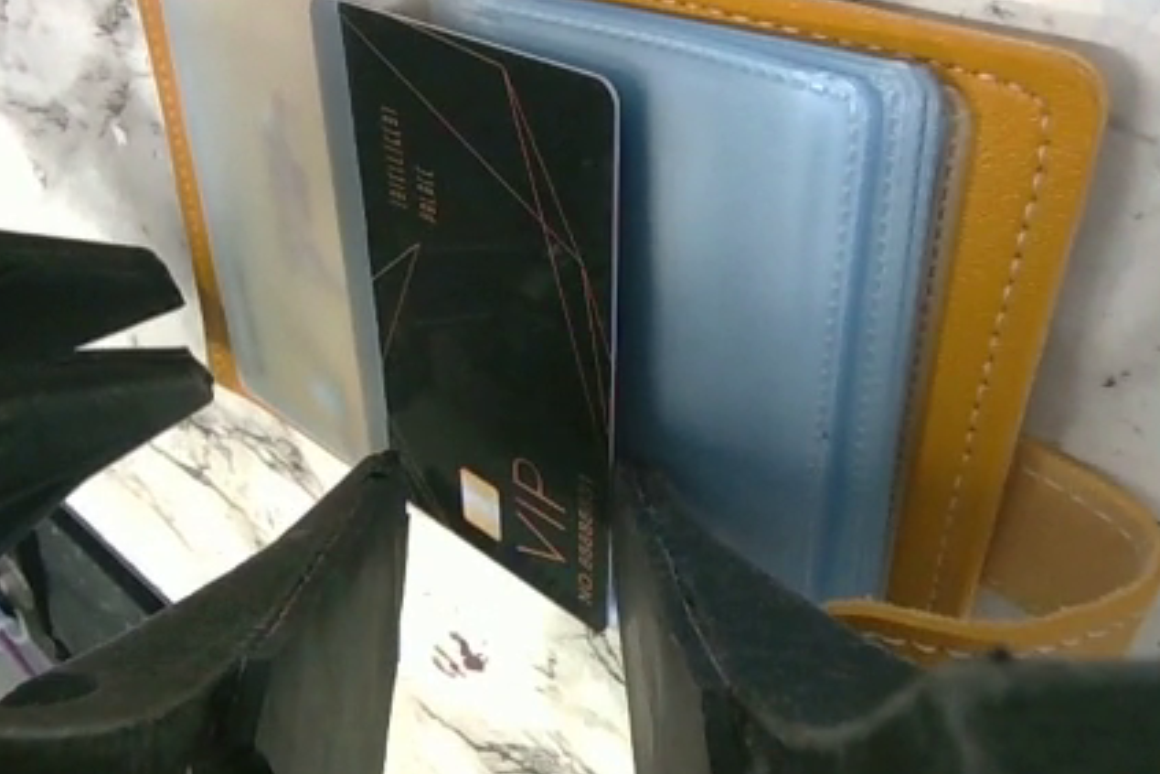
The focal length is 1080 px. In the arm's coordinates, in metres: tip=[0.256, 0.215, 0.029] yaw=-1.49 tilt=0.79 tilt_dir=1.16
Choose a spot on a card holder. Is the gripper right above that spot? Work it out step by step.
Card holder: pixel (782, 160)
Spot straight below the gripper: (536, 462)
Error right in the image ≈ 0.035 m
Error up in the image ≈ 0.053 m
Image right, in the arm's axes = (cos(yaw), sin(yaw)) = (cos(-1.49), sin(-1.49)) = (0.081, -0.997)
Image up, in the arm's axes = (-sin(yaw), cos(yaw)) = (0.997, 0.081)
Move = error right × image right + error up × image up = 0.035 × (0.081, -0.997) + 0.053 × (0.997, 0.081) = (0.056, -0.031) m
New position = tip + move = (0.256, 0.215) + (0.056, -0.031) = (0.312, 0.184) m
Distance to move = √(0.056² + (-0.031)²) = 0.064 m
Lined up (within 0.02 m)? 0.064 ≥ 0.02, so no
